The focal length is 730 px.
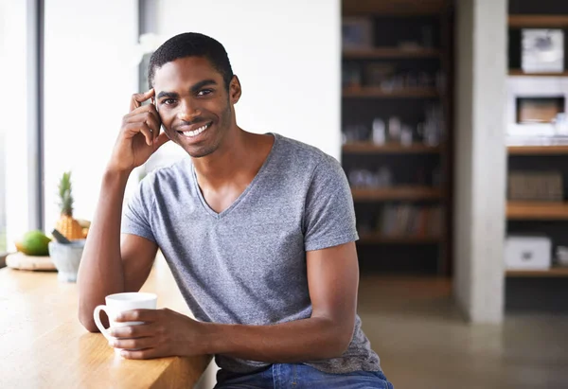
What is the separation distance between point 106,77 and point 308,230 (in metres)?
2.21

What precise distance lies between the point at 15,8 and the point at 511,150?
142 inches

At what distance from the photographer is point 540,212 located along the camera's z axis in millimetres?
5203

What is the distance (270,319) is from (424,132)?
5.81 meters

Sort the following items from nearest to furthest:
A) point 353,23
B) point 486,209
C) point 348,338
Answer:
1. point 348,338
2. point 486,209
3. point 353,23

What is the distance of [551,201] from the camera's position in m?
5.51

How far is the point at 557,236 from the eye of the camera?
18.7ft

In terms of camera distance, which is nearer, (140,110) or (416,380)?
(140,110)

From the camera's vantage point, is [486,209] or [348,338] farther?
[486,209]

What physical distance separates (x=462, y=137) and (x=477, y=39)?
2.82 feet

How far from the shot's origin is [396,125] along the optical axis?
713 centimetres

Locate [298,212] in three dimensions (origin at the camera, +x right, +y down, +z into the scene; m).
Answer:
(0.03, 0.04, 1.60)

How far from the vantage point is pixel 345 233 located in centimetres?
158

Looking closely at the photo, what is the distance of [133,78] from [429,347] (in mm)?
2337

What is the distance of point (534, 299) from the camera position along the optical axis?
18.6 feet

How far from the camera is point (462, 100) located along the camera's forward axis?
5504 mm

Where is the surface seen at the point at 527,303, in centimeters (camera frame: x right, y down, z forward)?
(189, 84, 566)

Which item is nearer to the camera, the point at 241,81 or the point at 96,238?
the point at 96,238

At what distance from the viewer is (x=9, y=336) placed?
60.5 inches

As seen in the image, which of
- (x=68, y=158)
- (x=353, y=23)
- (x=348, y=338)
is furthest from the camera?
(x=353, y=23)

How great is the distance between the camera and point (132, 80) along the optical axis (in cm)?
355

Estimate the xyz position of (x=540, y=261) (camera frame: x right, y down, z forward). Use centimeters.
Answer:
(187, 49, 532)

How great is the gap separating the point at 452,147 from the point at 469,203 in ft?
6.35
